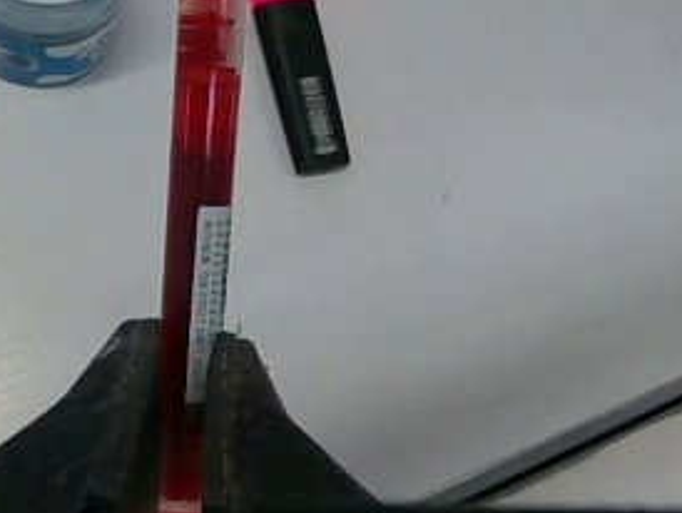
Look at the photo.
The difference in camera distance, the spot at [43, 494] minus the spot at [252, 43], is -0.33 m.
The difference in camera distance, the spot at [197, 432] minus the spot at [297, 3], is -0.28 m.
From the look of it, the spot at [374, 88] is 0.43 m from the camera.
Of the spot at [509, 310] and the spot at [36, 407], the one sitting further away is the spot at [509, 310].
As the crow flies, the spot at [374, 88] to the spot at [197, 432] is 0.31 m.
